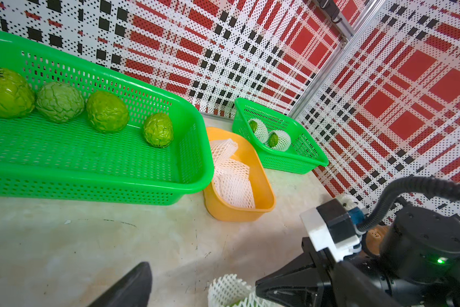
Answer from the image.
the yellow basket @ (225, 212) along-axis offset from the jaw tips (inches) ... 8.9
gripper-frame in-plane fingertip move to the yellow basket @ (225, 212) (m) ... 0.032 to the left; 0.153 down
